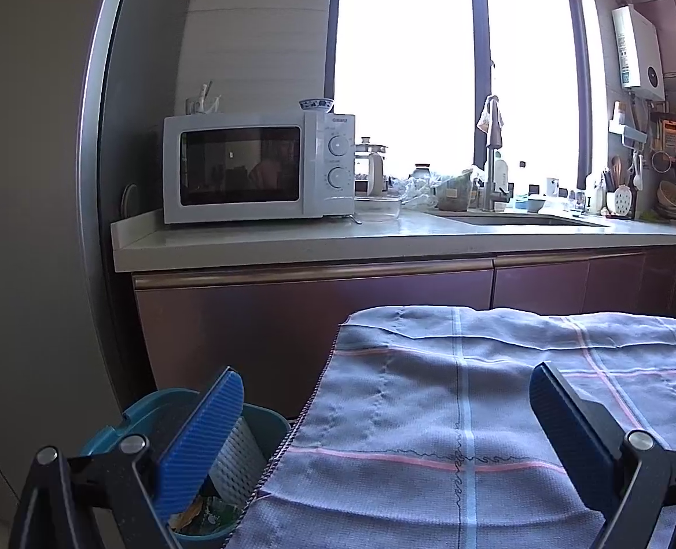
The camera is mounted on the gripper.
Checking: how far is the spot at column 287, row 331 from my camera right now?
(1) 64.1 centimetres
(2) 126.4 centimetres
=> 1
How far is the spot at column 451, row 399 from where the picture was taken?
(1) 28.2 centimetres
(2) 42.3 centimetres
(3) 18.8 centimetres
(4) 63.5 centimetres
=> 1
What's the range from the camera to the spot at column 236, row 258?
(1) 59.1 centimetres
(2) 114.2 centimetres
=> 1
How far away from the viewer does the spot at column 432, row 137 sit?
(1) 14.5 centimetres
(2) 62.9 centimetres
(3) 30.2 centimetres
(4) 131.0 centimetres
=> 4
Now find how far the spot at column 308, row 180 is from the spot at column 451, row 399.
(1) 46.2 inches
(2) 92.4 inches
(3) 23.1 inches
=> 3
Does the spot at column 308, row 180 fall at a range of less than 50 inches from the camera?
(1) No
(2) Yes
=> 2
